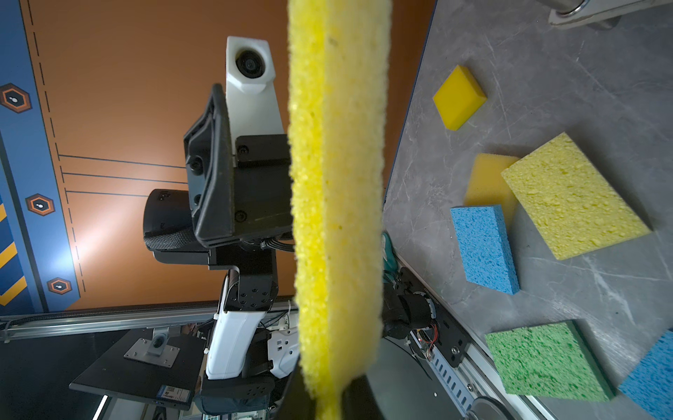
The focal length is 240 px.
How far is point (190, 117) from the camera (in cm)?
51.8
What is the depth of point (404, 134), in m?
0.609
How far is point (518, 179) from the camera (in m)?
0.311
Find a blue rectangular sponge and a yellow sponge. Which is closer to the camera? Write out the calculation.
Blue rectangular sponge: at (477, 222), depth ≈ 35.3 cm
Yellow sponge: at (583, 217), depth ≈ 26.1 cm
Compare the depths: 26.1 < 35.3
Closer to the camera: yellow sponge
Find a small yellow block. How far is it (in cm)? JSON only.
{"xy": [459, 98], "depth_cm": 42.2}
